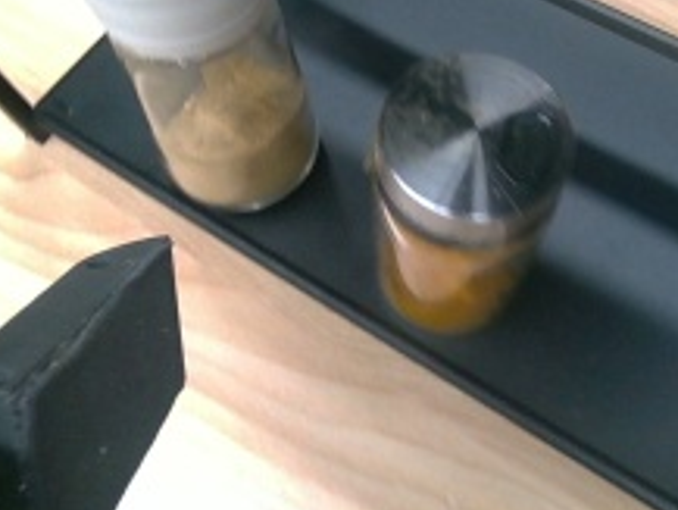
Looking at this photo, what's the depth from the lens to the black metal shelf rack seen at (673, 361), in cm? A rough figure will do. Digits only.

27

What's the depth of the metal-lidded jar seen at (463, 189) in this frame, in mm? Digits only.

184

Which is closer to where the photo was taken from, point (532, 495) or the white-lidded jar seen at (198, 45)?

white-lidded jar seen at (198, 45)

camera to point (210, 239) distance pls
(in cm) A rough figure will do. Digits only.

32

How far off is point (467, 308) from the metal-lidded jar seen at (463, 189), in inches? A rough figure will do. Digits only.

3

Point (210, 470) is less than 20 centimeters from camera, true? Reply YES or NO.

NO

